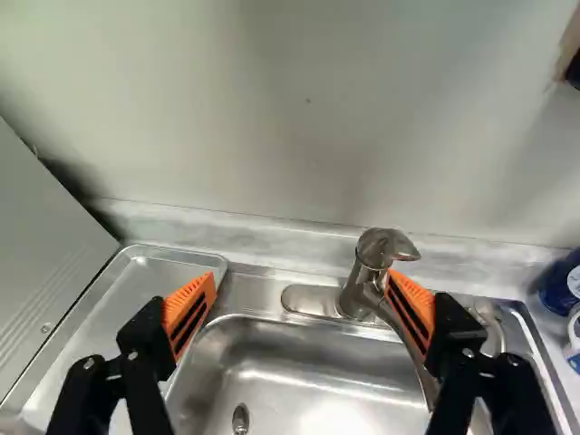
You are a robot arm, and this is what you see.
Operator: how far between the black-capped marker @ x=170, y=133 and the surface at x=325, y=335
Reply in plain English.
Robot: This photo doesn't show any black-capped marker.
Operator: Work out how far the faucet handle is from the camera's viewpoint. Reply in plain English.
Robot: Roughly 239 millimetres from the viewpoint.
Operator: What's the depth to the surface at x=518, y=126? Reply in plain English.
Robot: 233 millimetres.
